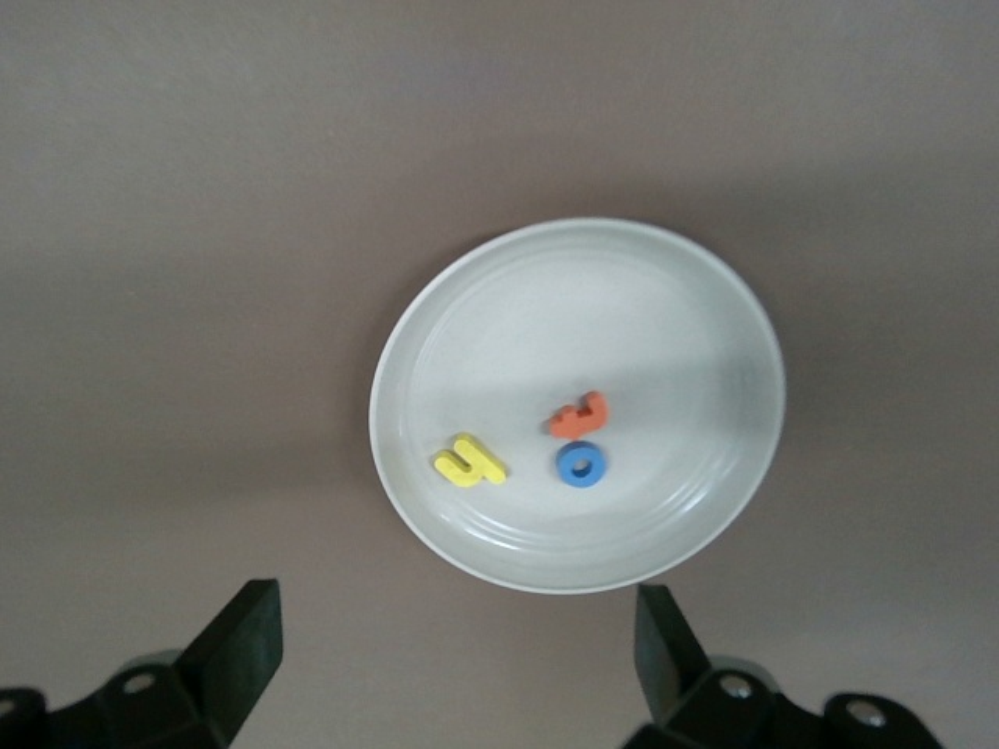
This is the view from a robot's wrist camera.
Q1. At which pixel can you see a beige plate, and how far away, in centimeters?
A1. (687,312), 28.7 cm

